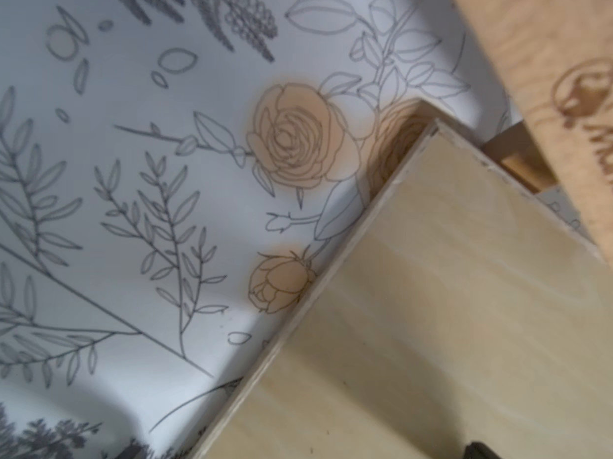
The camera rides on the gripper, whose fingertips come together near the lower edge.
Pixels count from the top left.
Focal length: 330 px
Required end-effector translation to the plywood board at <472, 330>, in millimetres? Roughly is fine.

right by 55 mm, then up by 23 mm, then forward by 26 mm

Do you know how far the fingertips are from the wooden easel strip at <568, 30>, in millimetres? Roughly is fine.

105 mm

